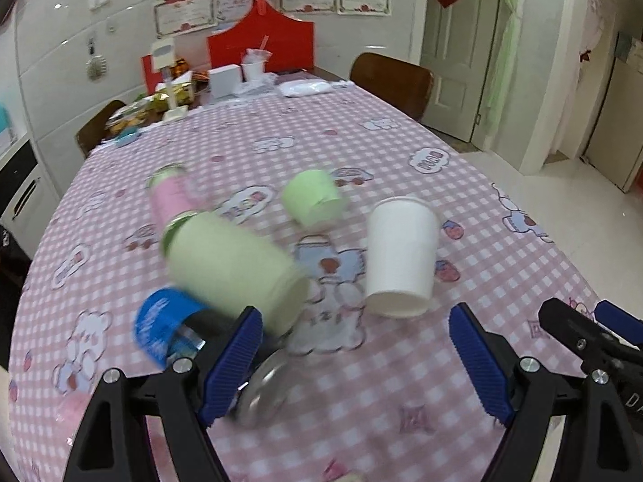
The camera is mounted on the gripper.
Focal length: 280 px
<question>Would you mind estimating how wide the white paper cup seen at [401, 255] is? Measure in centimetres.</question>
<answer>~5.8 centimetres</answer>
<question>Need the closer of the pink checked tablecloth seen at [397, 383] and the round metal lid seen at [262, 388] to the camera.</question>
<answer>the round metal lid</answer>
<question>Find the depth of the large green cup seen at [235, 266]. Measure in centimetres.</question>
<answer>~18.1 centimetres</answer>
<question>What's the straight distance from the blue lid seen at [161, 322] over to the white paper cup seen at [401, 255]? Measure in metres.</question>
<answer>~0.184 metres</answer>
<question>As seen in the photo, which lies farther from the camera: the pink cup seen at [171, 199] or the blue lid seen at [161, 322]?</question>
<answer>the pink cup</answer>
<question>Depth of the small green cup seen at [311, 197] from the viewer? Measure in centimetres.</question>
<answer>~27.1 centimetres</answer>
